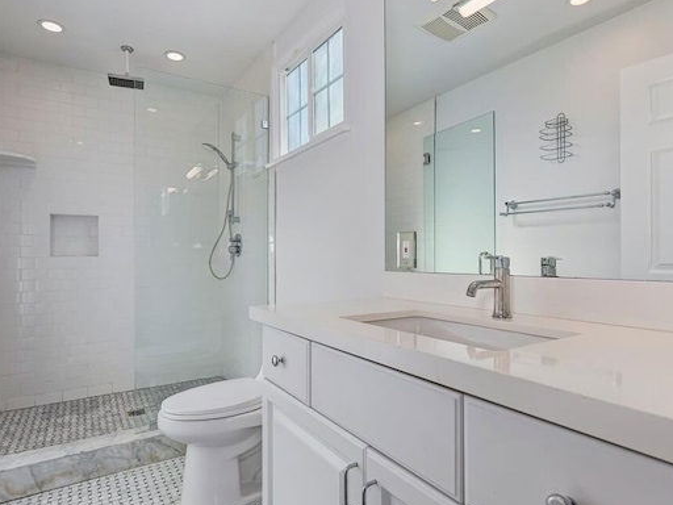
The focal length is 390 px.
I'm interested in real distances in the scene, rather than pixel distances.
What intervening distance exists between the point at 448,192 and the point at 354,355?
2.64 ft

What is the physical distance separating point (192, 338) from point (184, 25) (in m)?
2.03

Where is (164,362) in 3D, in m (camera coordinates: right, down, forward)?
(-1.16, 0.74, 2.64)

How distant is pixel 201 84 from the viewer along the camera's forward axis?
2.79 metres

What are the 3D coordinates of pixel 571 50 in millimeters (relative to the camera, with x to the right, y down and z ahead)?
(632, -543, 1080)

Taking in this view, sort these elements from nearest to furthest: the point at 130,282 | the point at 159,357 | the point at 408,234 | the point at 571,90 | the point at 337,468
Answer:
the point at 337,468 < the point at 571,90 < the point at 408,234 < the point at 159,357 < the point at 130,282

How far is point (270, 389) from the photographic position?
123cm

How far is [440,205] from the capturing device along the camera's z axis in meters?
1.46

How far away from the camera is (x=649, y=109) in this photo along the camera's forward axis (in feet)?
3.05

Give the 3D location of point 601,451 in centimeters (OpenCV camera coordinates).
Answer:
(30, 23, 46)

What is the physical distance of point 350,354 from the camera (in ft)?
2.86

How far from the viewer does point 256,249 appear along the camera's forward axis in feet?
8.82

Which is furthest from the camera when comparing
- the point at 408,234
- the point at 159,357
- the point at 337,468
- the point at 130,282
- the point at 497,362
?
the point at 130,282

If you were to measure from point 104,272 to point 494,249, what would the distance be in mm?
2941

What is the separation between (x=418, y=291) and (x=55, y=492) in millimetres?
1972

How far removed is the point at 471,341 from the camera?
1.12 m

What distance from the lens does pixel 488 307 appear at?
1.23 meters

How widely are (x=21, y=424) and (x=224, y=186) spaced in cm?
201

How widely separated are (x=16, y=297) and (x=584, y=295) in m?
3.39

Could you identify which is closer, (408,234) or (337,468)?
(337,468)

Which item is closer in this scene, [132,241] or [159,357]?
[159,357]

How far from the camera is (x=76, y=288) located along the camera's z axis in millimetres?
2953

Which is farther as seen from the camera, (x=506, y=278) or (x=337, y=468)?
(x=506, y=278)
